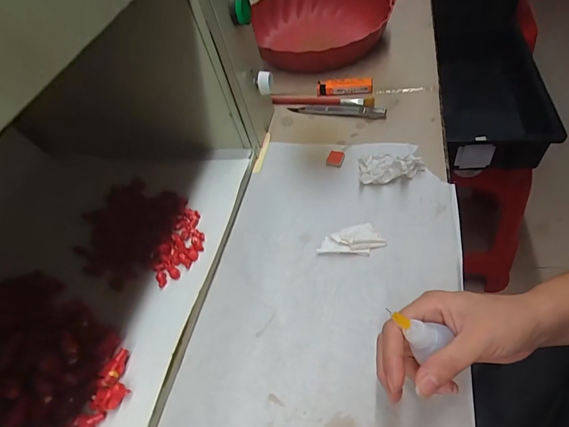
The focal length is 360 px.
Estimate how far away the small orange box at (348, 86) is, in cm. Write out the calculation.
Edge pixels: (317, 89), (373, 85)
Physical span ≈ 8.1 cm
Span in pixels = √((373 - 317)² + (89 - 85)²) = 56 px
Depth = focal length × physical span / span in pixels = 360 × 8.1 / 56 = 52.1 cm
